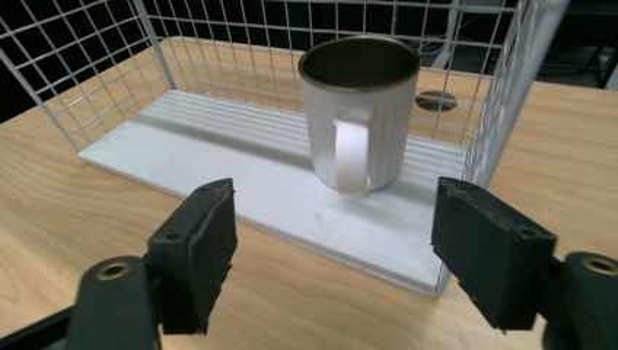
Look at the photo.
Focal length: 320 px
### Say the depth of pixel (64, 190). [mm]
Maybe 335mm.

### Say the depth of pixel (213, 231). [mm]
Maybe 77mm.

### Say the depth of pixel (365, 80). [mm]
Maybe 272mm.

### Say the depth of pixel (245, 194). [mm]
Maybe 285mm.

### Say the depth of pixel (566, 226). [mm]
Maybe 248mm.

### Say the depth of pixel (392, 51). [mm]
Maybe 245mm.

